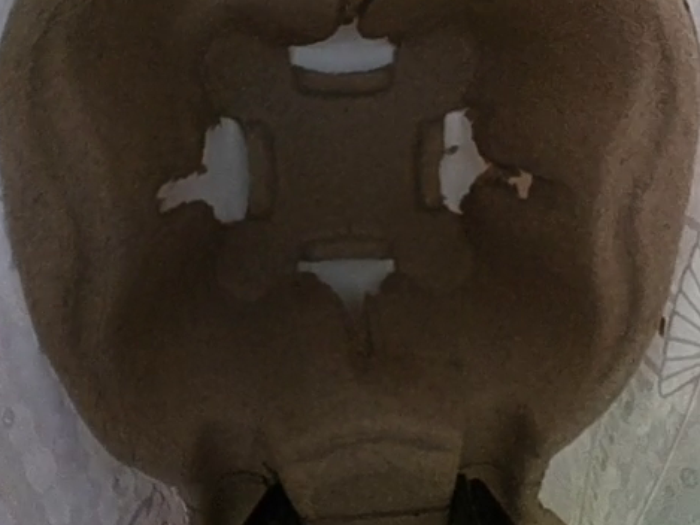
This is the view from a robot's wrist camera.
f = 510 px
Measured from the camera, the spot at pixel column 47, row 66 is 75 millimetres away.
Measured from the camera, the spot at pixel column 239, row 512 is 89 millimetres away.
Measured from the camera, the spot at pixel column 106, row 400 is 90 millimetres away.
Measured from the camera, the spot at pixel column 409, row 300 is 113 millimetres away.
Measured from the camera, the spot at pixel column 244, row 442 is 94 millimetres away.
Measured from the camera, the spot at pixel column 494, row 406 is 96 millimetres away.
